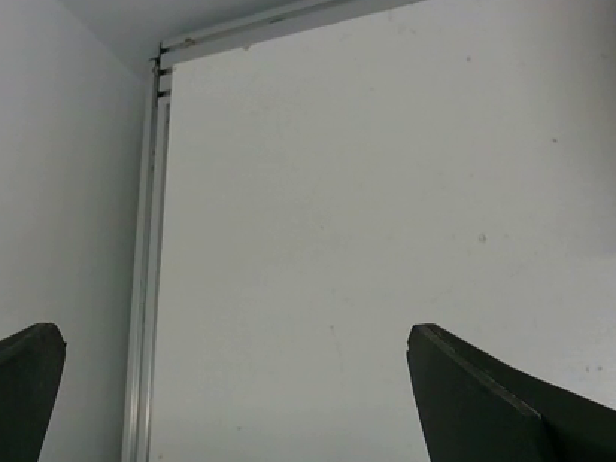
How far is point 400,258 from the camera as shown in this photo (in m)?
0.498

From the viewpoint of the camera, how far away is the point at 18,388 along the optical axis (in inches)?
4.54

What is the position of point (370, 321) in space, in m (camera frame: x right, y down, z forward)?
(0.051, 0.076, 0.489)

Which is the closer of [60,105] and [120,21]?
[60,105]

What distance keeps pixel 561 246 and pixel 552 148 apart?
0.082 meters

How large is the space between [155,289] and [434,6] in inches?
14.86

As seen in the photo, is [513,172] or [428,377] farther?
[513,172]

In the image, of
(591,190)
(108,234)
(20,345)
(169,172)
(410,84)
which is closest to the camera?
(20,345)

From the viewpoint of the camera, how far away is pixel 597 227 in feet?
1.501

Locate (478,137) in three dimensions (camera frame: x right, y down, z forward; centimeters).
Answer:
(14.2, -7.7, 50.9)

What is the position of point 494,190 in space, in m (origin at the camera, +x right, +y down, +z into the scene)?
(0.150, -0.032, 0.491)

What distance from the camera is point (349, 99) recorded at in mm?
563

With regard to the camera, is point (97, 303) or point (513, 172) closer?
point (513, 172)

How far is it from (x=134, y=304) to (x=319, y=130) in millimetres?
262

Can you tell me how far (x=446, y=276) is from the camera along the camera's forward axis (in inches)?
18.93

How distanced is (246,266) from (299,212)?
0.069 metres

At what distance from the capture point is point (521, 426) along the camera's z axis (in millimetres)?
88

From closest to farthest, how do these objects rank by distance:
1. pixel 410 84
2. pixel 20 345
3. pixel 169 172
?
pixel 20 345, pixel 410 84, pixel 169 172

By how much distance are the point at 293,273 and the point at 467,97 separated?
0.703ft

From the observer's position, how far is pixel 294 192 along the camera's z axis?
0.551 metres

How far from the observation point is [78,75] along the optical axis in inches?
25.59

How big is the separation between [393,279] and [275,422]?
157mm

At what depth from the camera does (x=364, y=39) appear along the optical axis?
0.578m
